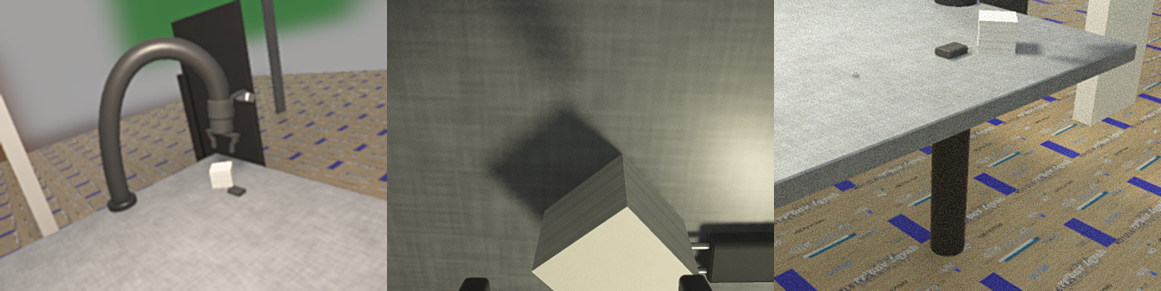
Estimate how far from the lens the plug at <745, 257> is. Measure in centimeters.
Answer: 24.2 cm
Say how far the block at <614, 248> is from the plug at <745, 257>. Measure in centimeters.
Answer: 9.5 cm
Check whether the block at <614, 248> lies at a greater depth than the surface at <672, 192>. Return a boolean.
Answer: False
